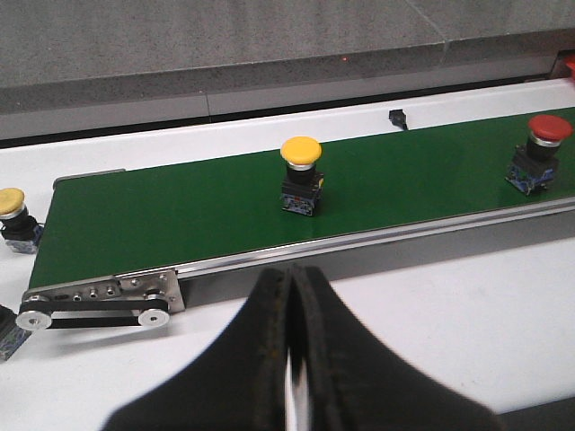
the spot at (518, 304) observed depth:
44 cm.
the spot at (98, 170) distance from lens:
61 cm.
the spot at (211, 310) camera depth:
45 cm.
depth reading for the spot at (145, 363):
41 cm.
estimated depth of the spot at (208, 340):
43 cm.
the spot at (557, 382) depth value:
39 cm.
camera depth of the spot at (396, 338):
42 cm.
